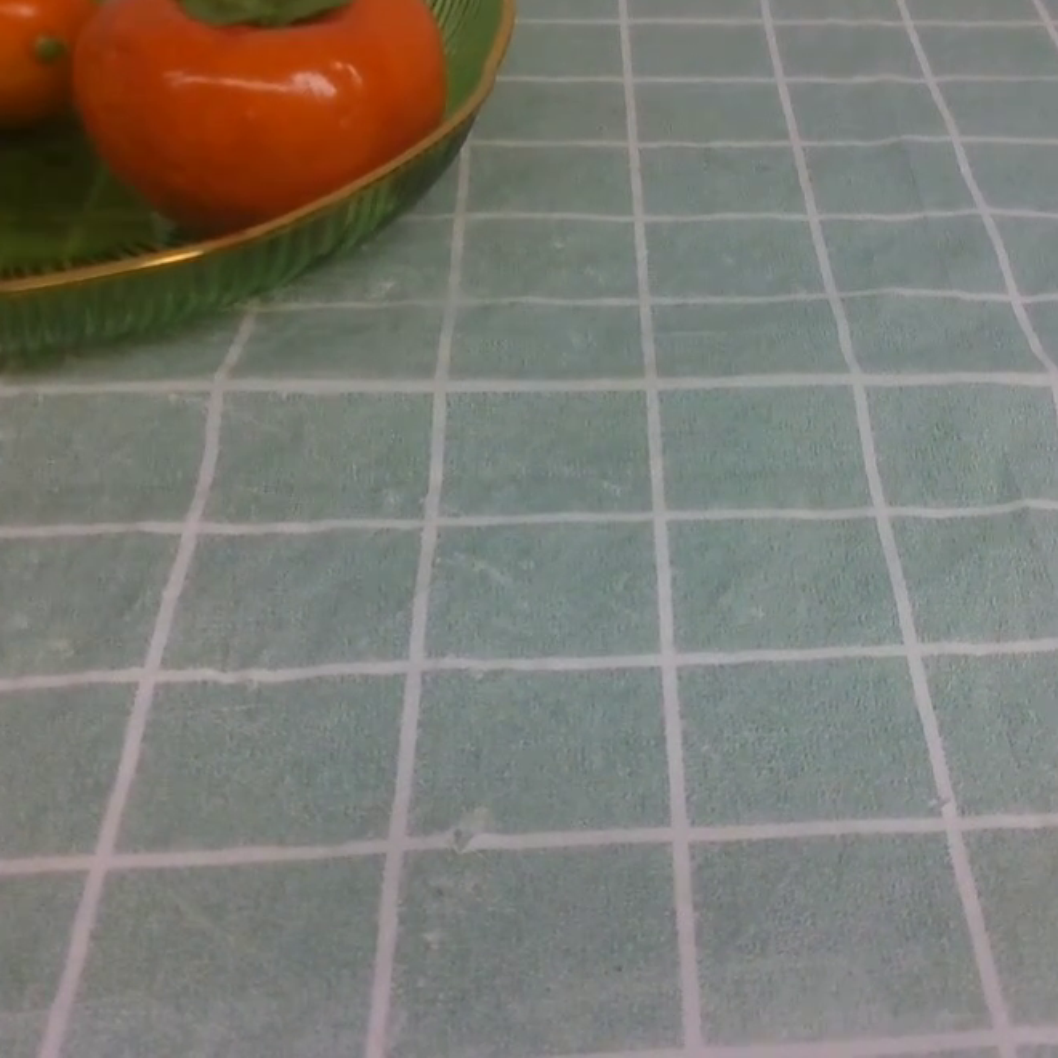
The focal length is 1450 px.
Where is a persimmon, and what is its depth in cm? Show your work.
Location: (260, 69)
Edge pixels: (91, 140), (424, 1)
Apparent size = sqrt((424 - 91)^2 + (140 - 1)^2) = 361 px
True size ≈ 8.6 cm
Depth = focal length * true size / apparent size = 1450 * 8.6 / 361 = 34.5 cm
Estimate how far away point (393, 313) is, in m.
0.35
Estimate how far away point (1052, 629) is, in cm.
28.0
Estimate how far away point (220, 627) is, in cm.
27.2
